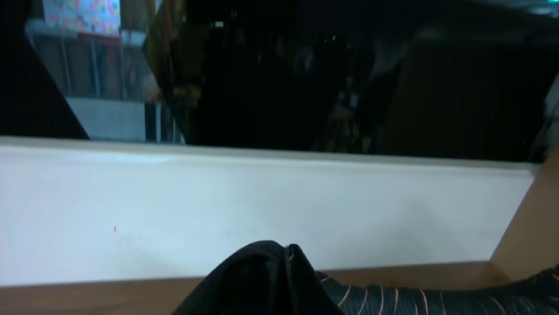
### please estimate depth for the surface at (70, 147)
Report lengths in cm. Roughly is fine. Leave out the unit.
61

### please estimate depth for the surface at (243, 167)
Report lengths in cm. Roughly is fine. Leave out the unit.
70

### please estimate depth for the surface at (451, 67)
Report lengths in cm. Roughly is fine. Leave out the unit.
77

